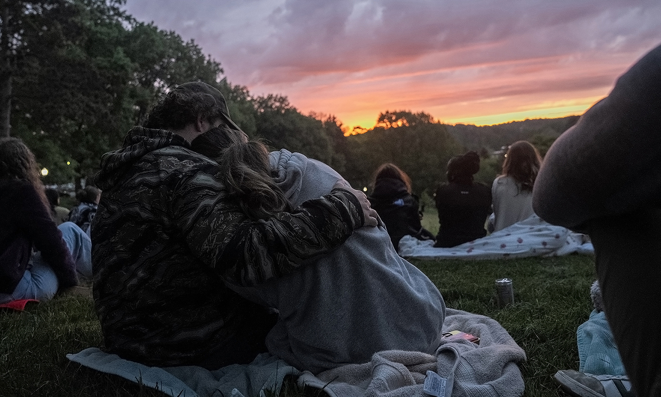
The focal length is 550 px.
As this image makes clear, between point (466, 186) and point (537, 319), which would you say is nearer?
point (537, 319)

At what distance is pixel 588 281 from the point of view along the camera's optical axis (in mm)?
4543

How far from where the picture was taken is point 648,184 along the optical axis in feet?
3.81

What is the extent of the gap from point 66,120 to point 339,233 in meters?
21.4

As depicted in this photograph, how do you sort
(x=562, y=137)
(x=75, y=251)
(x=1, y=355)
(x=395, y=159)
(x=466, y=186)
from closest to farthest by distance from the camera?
(x=562, y=137) < (x=1, y=355) < (x=75, y=251) < (x=466, y=186) < (x=395, y=159)

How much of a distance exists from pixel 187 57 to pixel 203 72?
1111mm

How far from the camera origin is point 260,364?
2.45 metres

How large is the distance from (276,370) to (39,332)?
79.6 inches

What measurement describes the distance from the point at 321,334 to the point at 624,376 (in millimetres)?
1200

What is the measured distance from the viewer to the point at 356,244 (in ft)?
7.47

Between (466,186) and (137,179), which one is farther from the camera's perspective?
(466,186)

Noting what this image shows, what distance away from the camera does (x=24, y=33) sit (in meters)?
19.5

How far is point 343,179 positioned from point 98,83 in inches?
803

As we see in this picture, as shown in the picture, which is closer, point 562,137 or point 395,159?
point 562,137

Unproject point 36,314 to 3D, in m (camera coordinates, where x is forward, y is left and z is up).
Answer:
(4.13, 2.21, -0.87)

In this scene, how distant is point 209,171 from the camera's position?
88.3 inches

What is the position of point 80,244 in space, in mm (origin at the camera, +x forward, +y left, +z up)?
(6082, 2771, -513)

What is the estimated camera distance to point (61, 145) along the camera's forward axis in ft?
82.1

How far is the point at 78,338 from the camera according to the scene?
329 centimetres

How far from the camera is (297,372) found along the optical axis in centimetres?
234

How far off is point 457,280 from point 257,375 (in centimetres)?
320

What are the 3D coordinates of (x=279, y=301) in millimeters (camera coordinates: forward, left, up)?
(2295, 212, -430)

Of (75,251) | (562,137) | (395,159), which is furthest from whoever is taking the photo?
(395,159)
